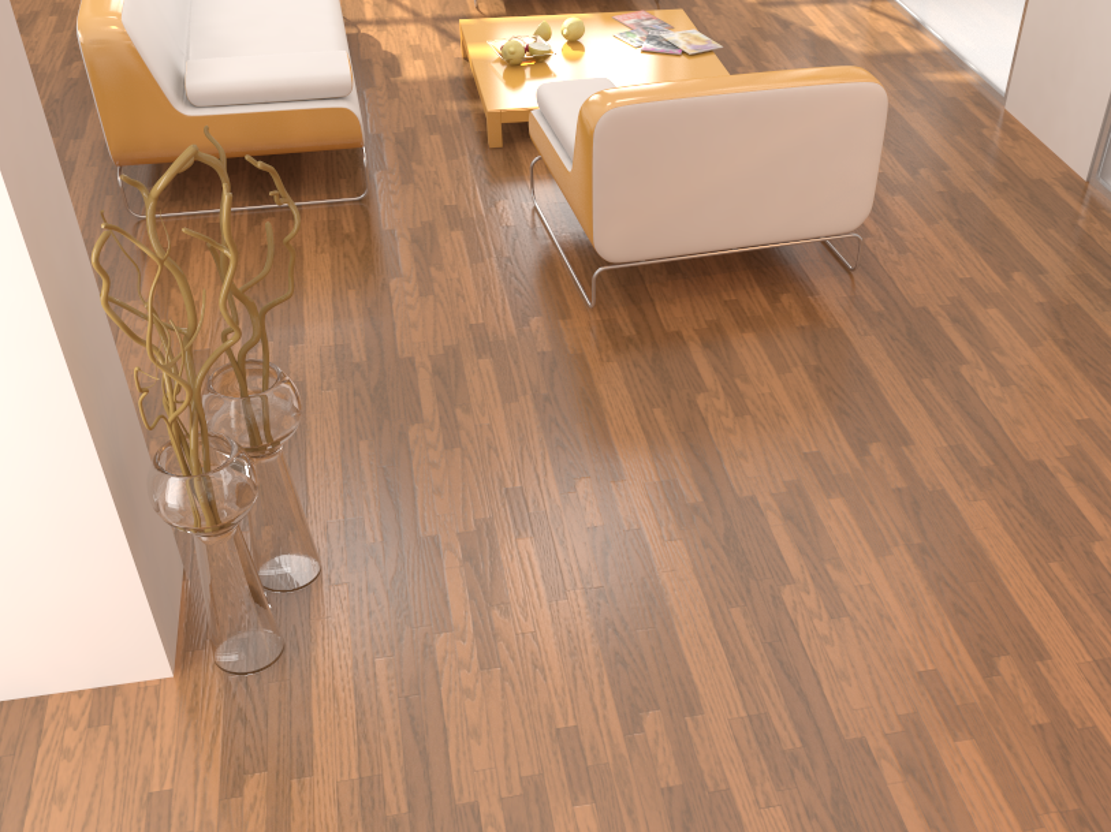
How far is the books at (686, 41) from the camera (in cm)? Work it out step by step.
Endpoints: (658, 34), (721, 47)
Actual size ≈ 27.0 cm
Apparent size = √((721 - 658)² + (47 - 34)²) = 64 px
Focal length ≈ 1210 px
Depth = focal length · actual size / apparent size = 1210 · 27.0 / 64 = 510.5 cm
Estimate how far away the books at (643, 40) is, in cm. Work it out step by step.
Endpoints: (613, 34), (680, 54)
Actual size ≈ 29.9 cm
Apparent size = √((680 - 613)² + (54 - 34)²) = 70 px
Depth = focal length · actual size / apparent size = 1210 · 29.9 / 70 = 516.8 cm
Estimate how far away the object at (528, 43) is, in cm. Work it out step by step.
Endpoints: (493, 50), (553, 48)
Actual size ≈ 24.2 cm
Apparent size = √((553 - 493)² + (50 - 48)²) = 60 px
Depth = focal length · actual size / apparent size = 1210 · 24.2 / 60 = 488.0 cm
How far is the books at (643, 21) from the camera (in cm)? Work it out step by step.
Endpoints: (613, 18), (672, 25)
Actual size ≈ 25.8 cm
Apparent size = √((672 - 613)² + (25 - 18)²) = 59 px
Depth = focal length · actual size / apparent size = 1210 · 25.8 / 59 = 529.1 cm
